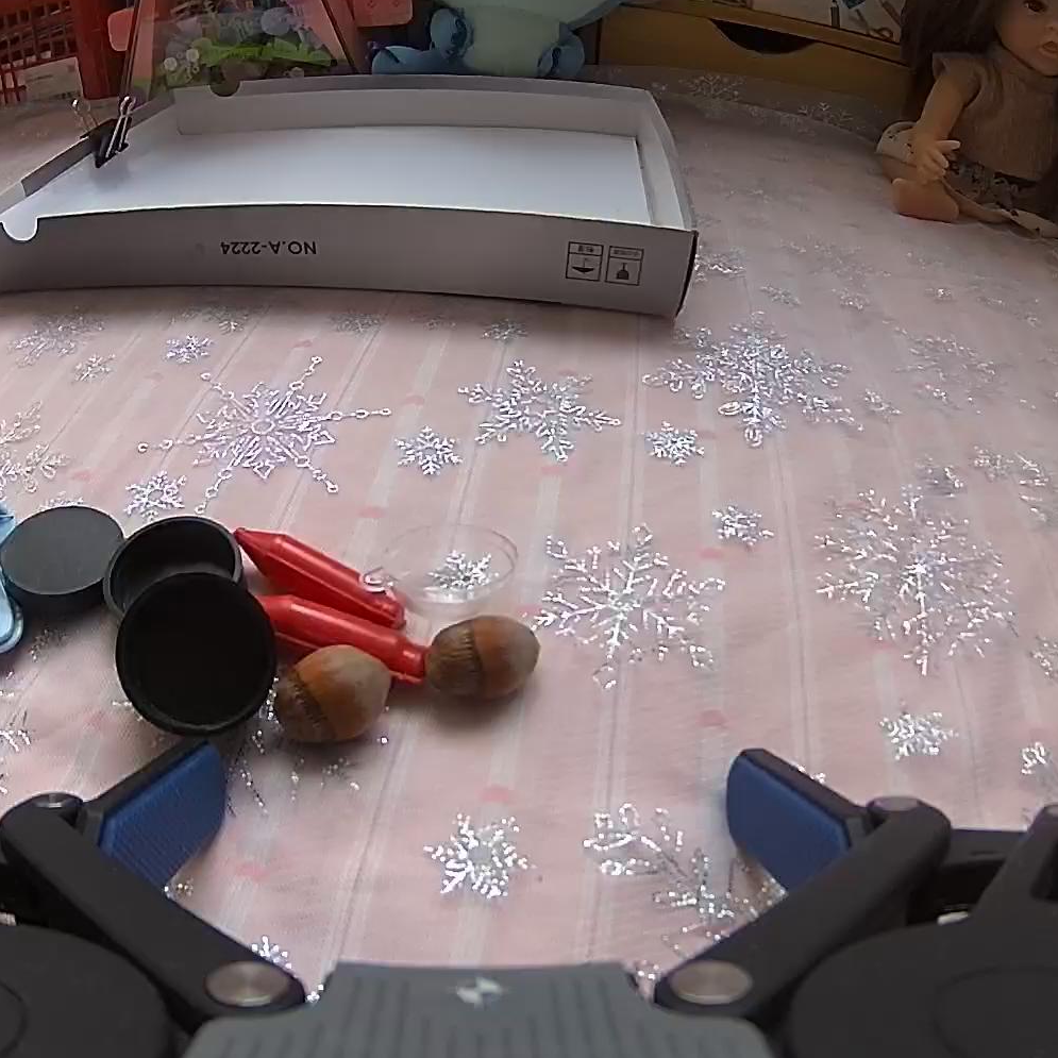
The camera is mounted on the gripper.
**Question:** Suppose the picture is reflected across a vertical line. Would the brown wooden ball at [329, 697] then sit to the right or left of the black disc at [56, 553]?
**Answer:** Left.

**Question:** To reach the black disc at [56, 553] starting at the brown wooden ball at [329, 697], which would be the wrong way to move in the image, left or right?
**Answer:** Right.

